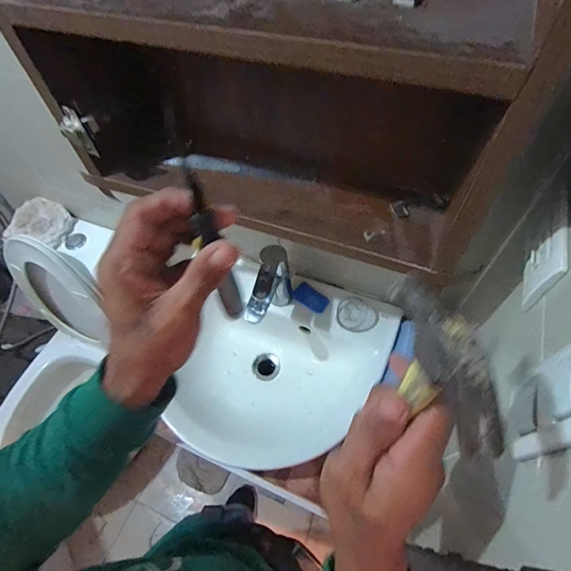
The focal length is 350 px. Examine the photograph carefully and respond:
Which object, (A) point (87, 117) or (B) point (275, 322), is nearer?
(A) point (87, 117)

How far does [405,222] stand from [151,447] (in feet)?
4.06

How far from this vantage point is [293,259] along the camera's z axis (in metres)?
0.74

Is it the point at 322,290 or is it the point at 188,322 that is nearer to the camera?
the point at 188,322

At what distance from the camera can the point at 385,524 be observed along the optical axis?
0.741 ft

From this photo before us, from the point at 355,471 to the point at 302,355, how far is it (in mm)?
551

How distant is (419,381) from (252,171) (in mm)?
380

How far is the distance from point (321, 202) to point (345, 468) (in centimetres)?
31.1

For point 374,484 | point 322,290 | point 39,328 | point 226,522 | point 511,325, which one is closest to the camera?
point 374,484

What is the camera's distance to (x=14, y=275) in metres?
0.91

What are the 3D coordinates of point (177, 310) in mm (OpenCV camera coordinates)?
(-74, 17, 242)

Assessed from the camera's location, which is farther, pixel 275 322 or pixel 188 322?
pixel 275 322

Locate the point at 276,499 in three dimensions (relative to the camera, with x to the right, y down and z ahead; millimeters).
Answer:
(-28, 706, 1167)

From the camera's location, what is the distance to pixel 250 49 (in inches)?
10.75

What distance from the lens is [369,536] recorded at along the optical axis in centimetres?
23.3

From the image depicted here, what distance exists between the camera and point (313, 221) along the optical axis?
0.44 meters

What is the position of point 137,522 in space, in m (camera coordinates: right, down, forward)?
(-0.501, 0.803, 1.195)

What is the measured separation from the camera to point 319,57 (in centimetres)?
25.3

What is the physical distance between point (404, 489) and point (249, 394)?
0.59m

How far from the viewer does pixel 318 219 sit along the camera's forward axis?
441mm

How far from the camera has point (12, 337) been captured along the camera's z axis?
1330mm

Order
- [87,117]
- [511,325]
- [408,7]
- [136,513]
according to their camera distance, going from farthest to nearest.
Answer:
[136,513]
[87,117]
[511,325]
[408,7]

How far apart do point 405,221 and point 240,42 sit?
0.876ft
